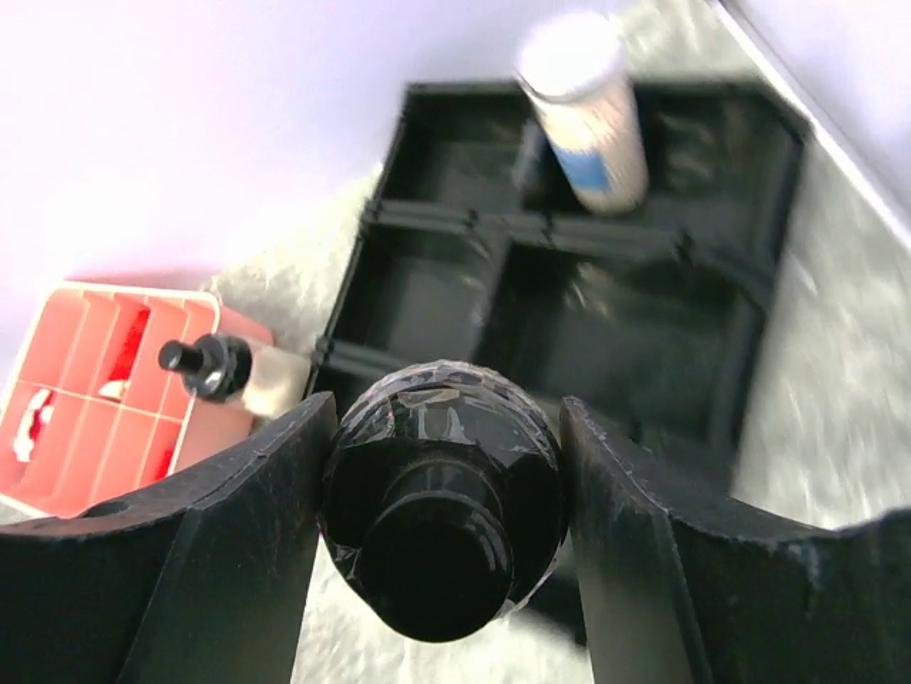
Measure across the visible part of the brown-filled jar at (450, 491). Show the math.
Physical size: about 5.8 cm
Edge pixels: (331, 559), (552, 435)
Size in pixels = sqrt((552 - 331)^2 + (559 - 435)^2) = 253 px
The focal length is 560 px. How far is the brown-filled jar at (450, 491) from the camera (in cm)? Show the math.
Depth = focal length * physical size / size in pixels = 560 * 5.8 / 253 = 12.8 cm
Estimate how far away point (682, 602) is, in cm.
6.3
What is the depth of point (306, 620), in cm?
47.3
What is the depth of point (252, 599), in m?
0.094
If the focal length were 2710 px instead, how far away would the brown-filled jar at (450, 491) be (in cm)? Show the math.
Depth = focal length * physical size / size in pixels = 2710 * 5.8 / 253 = 62.1 cm
